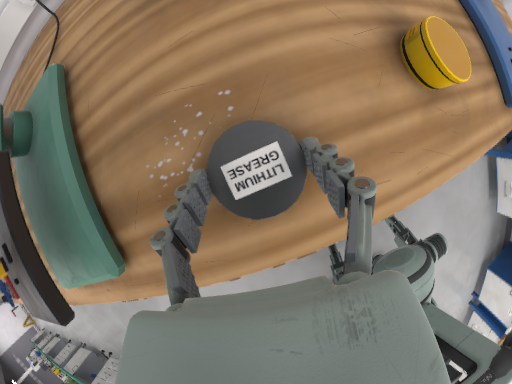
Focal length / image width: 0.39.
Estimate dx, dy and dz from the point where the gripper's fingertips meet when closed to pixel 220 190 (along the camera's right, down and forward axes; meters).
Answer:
(-0.029, 0.013, 0.013)

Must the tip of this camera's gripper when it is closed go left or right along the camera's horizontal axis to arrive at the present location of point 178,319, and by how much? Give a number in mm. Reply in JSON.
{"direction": "left", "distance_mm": 20}

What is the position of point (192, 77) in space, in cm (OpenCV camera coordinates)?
(-6.6, -11.9, 17.4)

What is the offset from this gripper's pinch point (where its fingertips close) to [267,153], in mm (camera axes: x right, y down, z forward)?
(10, -16, 4)

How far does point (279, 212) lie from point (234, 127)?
0.257 feet

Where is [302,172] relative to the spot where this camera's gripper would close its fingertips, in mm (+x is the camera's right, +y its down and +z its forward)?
(38, -1, 5)

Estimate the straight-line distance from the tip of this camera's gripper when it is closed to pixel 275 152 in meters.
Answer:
0.023

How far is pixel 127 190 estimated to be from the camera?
205 millimetres

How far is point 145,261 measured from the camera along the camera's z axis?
0.737 ft

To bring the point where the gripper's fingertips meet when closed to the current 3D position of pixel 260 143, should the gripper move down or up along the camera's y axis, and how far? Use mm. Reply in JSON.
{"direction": "up", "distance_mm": 24}

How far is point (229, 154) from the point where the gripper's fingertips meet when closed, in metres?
0.027

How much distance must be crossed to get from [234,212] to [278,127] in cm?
7.8

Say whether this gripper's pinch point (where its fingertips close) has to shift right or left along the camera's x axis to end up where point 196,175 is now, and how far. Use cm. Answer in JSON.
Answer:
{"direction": "left", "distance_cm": 4.6}

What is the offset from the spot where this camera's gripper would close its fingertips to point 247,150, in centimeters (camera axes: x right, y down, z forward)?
(-0.6, -1.8, 0.5)

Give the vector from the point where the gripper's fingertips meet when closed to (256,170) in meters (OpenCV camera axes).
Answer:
(0.001, -0.003, 0.007)

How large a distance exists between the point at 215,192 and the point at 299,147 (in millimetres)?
78

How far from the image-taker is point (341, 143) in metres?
0.178

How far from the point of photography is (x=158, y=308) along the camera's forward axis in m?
1.271

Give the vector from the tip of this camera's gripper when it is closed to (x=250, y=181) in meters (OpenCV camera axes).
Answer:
(-0.004, 0.006, 0.009)

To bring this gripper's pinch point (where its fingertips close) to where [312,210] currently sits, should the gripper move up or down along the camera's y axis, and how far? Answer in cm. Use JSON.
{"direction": "down", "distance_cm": 3.3}
